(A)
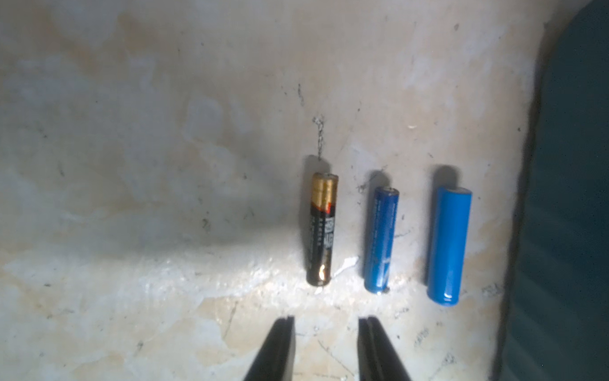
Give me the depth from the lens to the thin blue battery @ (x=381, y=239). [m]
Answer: In this image, the depth of the thin blue battery @ (x=381, y=239) is roughly 0.123 m.
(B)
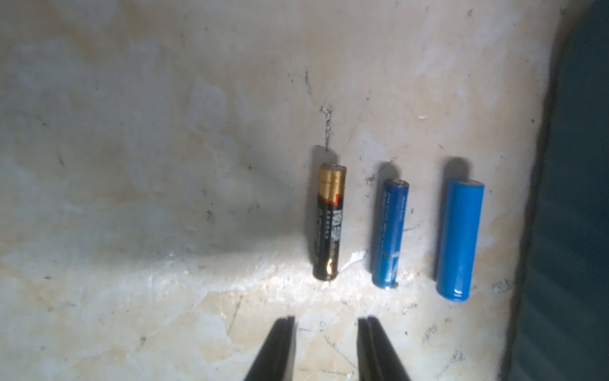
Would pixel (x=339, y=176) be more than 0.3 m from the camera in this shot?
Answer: No
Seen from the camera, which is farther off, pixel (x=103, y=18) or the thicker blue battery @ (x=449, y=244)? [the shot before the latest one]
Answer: Between pixel (x=103, y=18) and the thicker blue battery @ (x=449, y=244), the greater distance from the camera belongs to the thicker blue battery @ (x=449, y=244).
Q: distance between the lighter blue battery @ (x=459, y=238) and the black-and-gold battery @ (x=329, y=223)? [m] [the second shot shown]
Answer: A straight line from the lighter blue battery @ (x=459, y=238) to the black-and-gold battery @ (x=329, y=223) would be 0.055 m long.
